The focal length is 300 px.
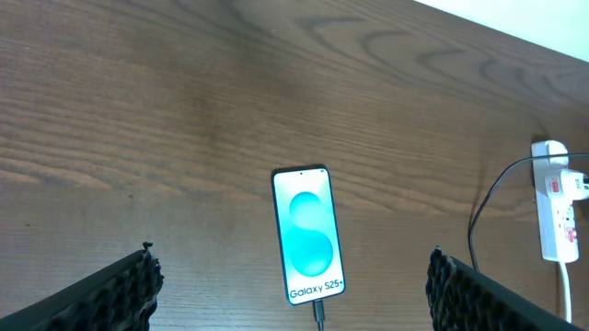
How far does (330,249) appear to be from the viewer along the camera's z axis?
1.207 ft

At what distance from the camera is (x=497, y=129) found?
0.514m

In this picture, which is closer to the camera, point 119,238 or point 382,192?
point 119,238

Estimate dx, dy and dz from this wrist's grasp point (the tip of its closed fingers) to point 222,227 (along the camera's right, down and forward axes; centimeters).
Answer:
(-8.4, 3.6, 24.3)

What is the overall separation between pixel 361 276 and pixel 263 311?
132mm

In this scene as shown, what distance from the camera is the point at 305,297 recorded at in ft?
1.148

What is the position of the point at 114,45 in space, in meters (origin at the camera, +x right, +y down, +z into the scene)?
(-0.203, -0.134, 0.329)

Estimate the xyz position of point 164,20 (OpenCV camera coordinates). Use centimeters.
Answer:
(-15.7, -17.2, 35.2)

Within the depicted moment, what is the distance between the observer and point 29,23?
0.306m

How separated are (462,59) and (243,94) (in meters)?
0.391

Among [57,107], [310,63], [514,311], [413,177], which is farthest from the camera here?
[413,177]

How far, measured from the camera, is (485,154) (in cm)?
49.4

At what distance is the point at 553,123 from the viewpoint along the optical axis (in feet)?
1.868

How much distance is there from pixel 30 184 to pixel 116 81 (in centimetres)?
13.1

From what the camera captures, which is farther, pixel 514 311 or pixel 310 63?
pixel 310 63

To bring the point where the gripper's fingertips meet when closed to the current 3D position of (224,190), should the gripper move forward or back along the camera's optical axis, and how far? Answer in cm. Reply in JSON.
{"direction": "forward", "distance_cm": 25.0}

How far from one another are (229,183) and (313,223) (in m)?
0.112

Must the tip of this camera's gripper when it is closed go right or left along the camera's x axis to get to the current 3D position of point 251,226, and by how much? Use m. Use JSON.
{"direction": "left", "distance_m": 0.052}

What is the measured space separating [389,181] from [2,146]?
1.434ft

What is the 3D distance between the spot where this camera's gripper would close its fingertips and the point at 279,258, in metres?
0.271

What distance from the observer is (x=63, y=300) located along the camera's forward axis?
64 mm

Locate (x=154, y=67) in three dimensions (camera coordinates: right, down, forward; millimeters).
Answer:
(-164, -112, 340)

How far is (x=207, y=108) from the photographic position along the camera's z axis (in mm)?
353

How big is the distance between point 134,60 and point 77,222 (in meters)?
0.184

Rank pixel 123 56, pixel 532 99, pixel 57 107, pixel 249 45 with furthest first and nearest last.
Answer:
pixel 532 99 → pixel 249 45 → pixel 123 56 → pixel 57 107

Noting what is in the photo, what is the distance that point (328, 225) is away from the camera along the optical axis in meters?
0.372

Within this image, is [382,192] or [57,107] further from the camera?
[382,192]
